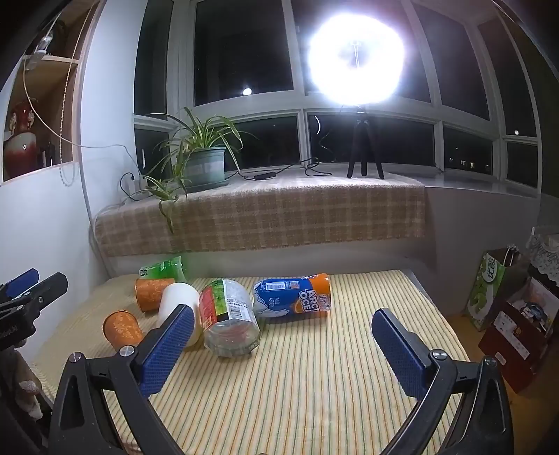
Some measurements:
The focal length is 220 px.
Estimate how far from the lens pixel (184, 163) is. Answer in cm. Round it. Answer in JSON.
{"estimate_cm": 43}

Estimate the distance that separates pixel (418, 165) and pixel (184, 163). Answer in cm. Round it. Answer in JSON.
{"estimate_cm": 130}

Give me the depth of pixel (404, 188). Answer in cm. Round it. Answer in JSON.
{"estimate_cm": 41}

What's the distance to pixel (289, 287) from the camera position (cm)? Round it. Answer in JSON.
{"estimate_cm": 34}

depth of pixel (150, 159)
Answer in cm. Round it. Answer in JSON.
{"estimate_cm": 85}

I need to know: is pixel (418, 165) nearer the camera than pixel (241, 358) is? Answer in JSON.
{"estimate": false}

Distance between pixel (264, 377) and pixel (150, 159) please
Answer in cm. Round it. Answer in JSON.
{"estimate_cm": 104}

